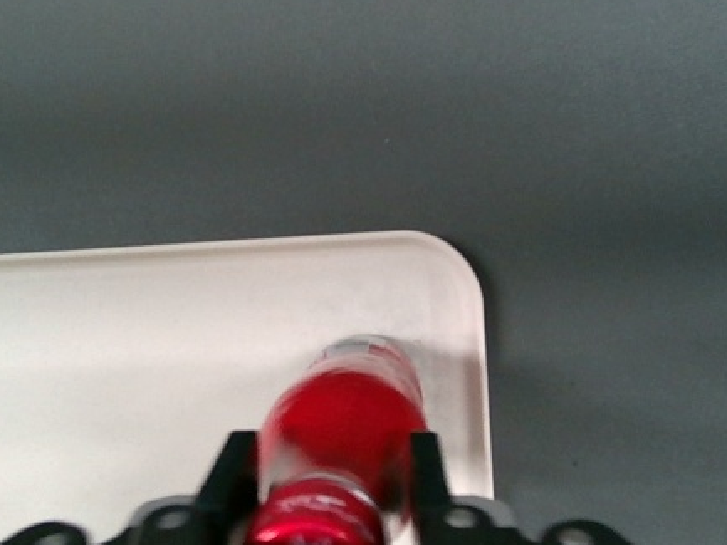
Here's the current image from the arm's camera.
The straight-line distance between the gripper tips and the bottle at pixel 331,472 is 2.6 cm.
